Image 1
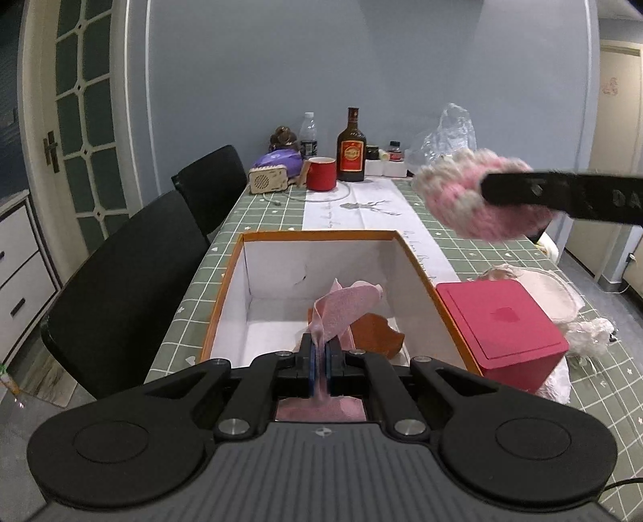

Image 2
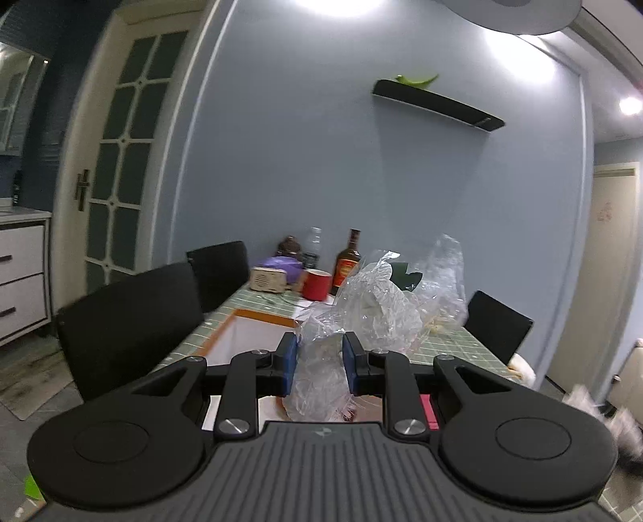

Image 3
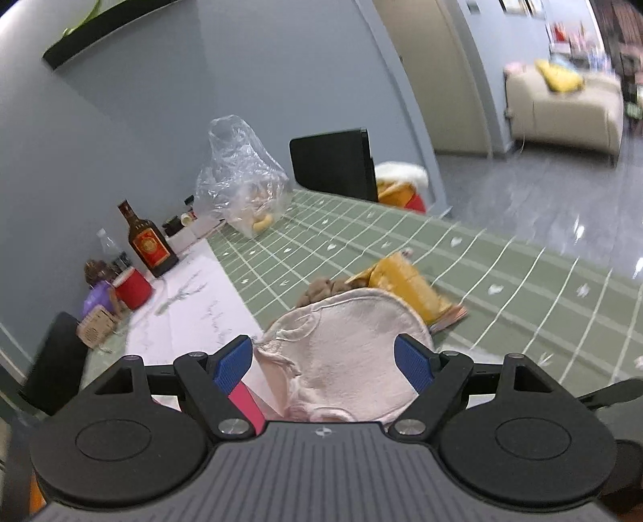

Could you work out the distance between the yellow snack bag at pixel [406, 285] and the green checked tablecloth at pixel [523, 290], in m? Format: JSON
{"value_m": 0.130}

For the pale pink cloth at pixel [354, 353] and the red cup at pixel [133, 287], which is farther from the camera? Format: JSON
{"value": "red cup"}

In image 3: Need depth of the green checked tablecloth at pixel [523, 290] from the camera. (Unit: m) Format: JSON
{"value_m": 0.265}

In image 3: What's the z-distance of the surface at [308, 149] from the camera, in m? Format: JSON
{"value_m": 0.816}

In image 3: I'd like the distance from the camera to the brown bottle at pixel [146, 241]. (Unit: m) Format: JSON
{"value_m": 0.754}

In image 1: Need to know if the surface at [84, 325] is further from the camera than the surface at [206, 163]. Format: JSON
{"value": false}

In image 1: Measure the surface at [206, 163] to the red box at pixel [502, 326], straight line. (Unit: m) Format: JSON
{"value_m": 0.791}

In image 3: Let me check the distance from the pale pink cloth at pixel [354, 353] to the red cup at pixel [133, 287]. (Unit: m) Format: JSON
{"value_m": 0.661}

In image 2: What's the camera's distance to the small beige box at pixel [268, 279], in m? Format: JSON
{"value_m": 0.952}

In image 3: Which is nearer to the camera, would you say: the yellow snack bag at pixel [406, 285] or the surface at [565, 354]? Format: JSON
{"value": "surface at [565, 354]"}

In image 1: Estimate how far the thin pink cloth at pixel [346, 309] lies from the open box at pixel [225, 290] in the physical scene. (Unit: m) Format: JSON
{"value_m": 0.190}

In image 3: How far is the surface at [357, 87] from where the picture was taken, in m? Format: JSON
{"value_m": 1.124}

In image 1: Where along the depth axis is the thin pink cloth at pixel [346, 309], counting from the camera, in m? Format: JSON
{"value_m": 0.139}

